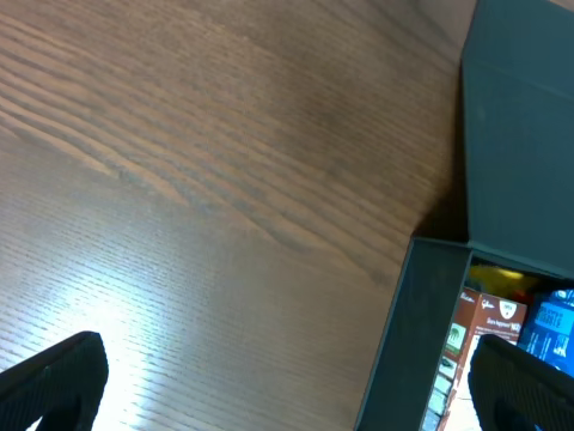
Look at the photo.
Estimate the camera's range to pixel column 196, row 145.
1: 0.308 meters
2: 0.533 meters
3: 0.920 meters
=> 1
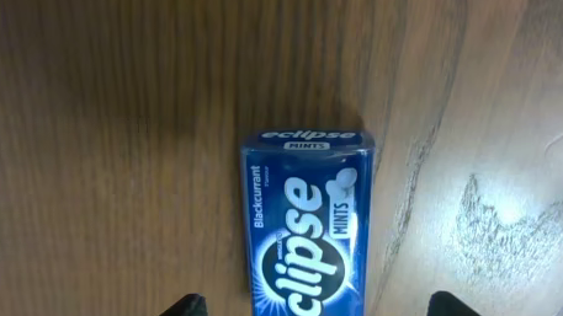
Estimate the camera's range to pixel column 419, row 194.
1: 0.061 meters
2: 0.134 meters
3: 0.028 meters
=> 2
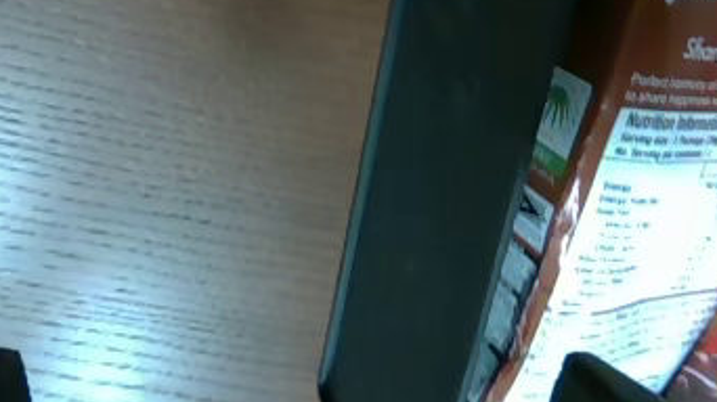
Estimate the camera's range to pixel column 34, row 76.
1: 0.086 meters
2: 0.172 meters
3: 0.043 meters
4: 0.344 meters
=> 2
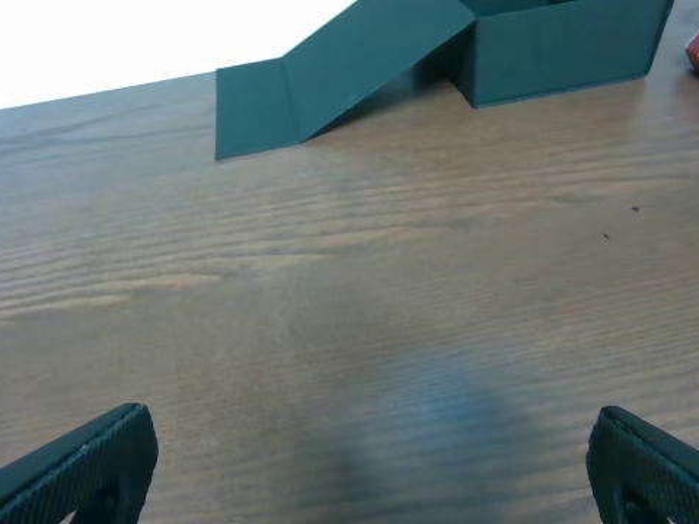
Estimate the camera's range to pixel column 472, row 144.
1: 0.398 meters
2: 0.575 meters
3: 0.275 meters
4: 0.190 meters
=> 1
